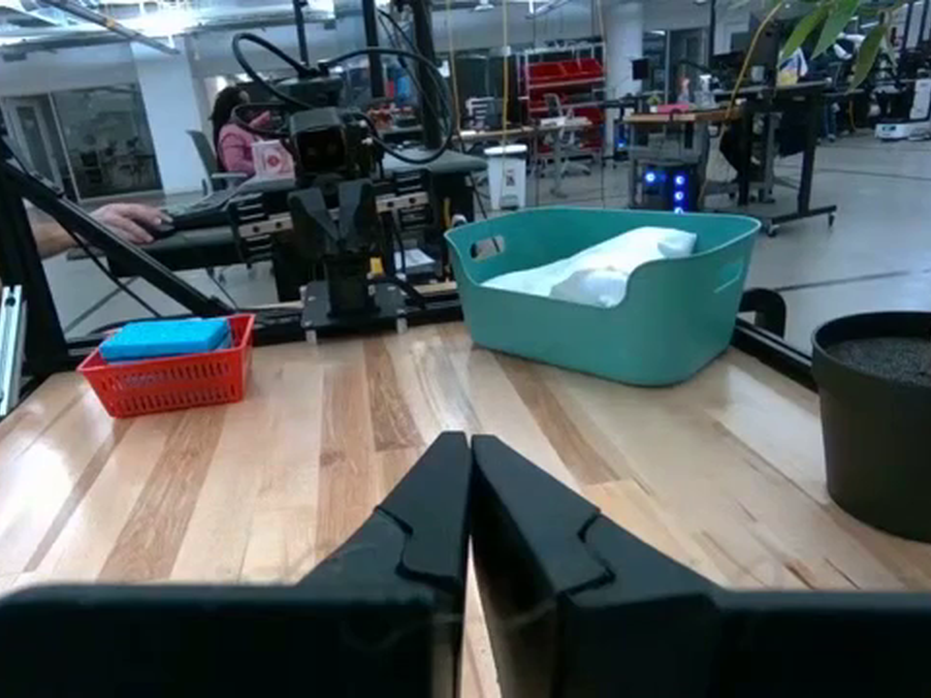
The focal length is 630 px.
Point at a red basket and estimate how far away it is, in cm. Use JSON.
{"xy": [169, 384], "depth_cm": 58.8}
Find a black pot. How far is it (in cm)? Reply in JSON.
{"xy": [924, 443], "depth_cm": 31.5}
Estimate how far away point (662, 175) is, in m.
4.899
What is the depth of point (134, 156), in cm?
467.6
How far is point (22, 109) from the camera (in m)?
4.319
